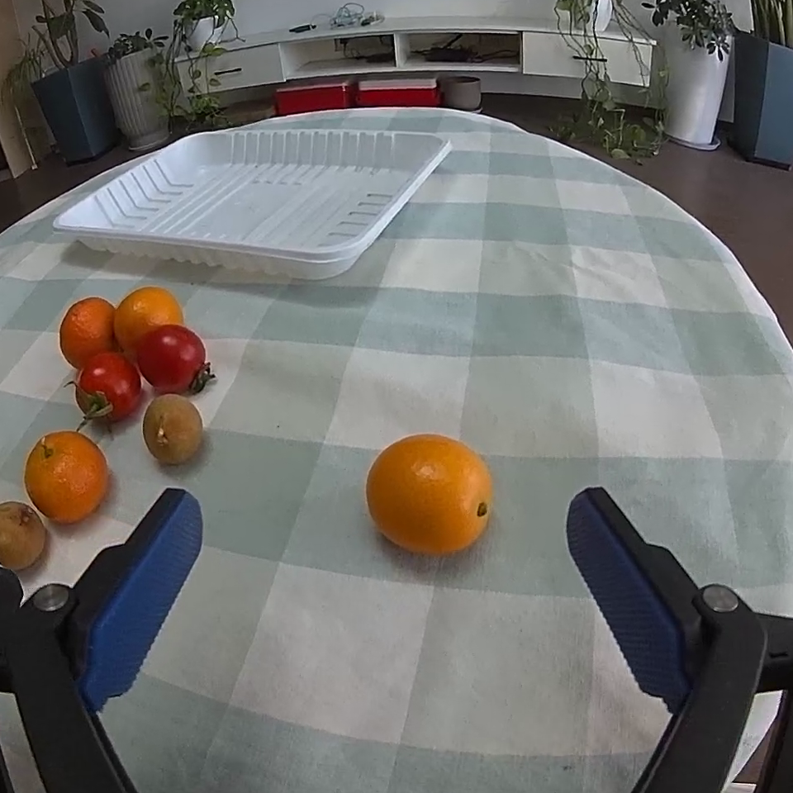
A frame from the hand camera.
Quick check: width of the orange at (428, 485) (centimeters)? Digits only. 3.9
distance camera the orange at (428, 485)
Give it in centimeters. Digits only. 14.5
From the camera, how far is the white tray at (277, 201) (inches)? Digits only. 14.6
